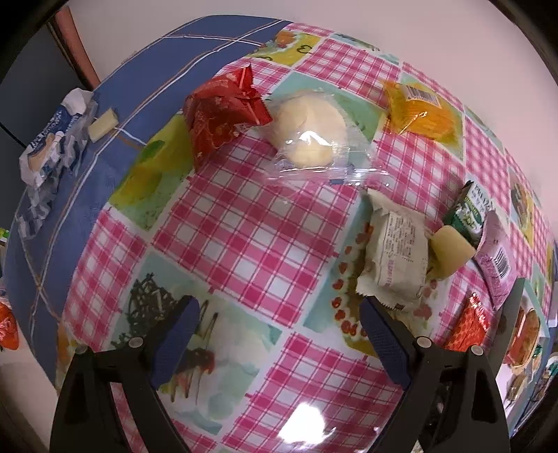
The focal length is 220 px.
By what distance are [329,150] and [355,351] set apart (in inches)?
5.72

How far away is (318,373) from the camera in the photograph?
131 mm

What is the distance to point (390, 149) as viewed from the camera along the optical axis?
17.8 centimetres

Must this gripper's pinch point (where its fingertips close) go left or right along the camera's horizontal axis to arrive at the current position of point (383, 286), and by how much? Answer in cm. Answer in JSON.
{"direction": "right", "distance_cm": 7.0}

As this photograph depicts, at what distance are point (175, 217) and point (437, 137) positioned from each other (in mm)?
285

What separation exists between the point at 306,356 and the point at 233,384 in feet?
0.186

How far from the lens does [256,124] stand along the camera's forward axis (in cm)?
13.2

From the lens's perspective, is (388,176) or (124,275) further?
(388,176)

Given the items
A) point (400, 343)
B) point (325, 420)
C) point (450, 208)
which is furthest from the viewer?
point (450, 208)

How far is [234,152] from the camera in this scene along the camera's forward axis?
0.550ft

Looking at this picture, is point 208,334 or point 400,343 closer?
point 400,343

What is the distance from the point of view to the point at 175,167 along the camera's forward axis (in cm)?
16.2

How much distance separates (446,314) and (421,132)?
0.188 metres

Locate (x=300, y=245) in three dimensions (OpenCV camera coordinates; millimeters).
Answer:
(16, 4, 152)

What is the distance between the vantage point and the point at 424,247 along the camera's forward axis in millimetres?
137

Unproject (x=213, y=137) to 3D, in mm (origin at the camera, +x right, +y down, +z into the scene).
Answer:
(-50, -79, 147)

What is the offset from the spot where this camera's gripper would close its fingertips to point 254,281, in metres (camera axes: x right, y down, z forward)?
(-0.016, -0.006, 0.014)

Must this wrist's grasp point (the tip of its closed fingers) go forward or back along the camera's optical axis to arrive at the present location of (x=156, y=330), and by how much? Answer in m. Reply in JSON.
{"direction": "back", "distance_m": 0.056}

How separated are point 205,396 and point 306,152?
191mm

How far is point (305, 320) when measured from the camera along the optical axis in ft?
0.460

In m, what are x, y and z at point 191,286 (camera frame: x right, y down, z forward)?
(-0.062, 0.034, 0.141)

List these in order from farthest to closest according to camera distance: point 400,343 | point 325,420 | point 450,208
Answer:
1. point 450,208
2. point 325,420
3. point 400,343

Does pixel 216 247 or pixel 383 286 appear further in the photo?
pixel 216 247

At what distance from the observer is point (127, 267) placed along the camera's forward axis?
14.0cm

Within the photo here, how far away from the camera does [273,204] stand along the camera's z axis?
0.158m

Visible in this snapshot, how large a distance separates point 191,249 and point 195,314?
0.061m

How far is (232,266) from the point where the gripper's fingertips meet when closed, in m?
0.038
